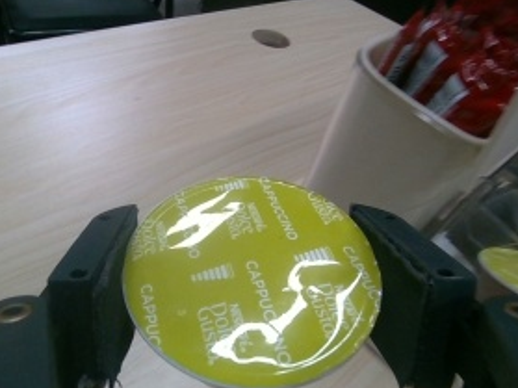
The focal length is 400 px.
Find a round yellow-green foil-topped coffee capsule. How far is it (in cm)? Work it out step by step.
Location: (251, 283)
Edge pixels: (125, 285), (379, 285)
Span in the image = 379 - 125 = 254 px
Actual span ≈ 5.0 cm
Distance from the camera = focal length · actual span / span in the image = 400 · 5.0 / 254 = 7.9 cm
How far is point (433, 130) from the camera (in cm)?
15.7
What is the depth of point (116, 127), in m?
0.338
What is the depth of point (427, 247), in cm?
7.8
